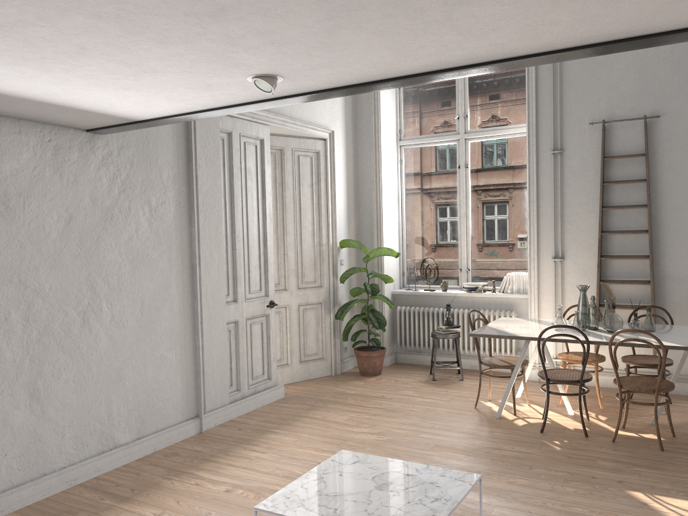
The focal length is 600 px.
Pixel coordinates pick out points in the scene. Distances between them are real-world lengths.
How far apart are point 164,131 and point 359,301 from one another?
10.4 feet

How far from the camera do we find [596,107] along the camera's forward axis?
20.4 ft

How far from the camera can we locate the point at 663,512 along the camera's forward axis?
3491 mm

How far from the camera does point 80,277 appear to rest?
4.17m

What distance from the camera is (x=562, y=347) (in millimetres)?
6503

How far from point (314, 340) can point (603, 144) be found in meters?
3.79

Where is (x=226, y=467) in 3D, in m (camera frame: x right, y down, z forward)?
(-0.86, 1.49, 4.35)

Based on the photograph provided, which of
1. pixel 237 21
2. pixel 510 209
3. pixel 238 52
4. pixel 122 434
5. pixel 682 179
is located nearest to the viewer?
pixel 237 21

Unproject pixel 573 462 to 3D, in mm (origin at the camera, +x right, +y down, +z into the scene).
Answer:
(1650, 1434, 4284)

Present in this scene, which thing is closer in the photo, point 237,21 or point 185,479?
point 237,21

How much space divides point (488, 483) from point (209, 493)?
1851mm

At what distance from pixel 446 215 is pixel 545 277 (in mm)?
1596

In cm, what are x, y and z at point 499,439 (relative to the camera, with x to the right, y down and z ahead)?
(125, 142, 479)

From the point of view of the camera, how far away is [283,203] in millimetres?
6717

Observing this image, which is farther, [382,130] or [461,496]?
[382,130]

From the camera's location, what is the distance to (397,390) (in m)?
6.38

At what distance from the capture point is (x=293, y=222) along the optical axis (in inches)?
267

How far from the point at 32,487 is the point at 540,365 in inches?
198

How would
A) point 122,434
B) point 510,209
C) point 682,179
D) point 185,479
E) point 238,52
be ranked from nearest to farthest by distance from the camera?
point 238,52 < point 185,479 < point 122,434 < point 682,179 < point 510,209

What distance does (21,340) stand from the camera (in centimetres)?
379

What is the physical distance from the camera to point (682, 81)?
5816mm

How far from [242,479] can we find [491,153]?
4934mm
